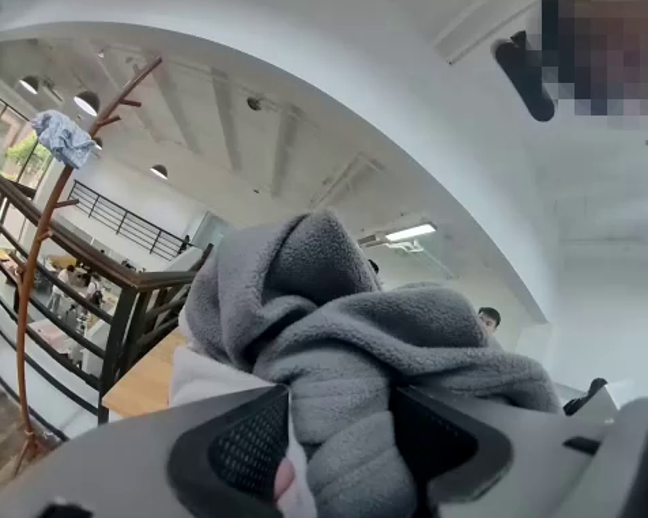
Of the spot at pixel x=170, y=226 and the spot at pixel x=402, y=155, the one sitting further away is the spot at pixel x=170, y=226.
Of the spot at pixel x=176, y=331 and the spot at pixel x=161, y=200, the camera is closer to the spot at pixel x=176, y=331.
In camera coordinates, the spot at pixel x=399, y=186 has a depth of 3.12 m.
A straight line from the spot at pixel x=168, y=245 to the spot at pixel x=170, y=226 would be 0.61 m long.
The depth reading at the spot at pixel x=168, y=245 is 5.74 m.
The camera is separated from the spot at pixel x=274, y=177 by 5.11 m.
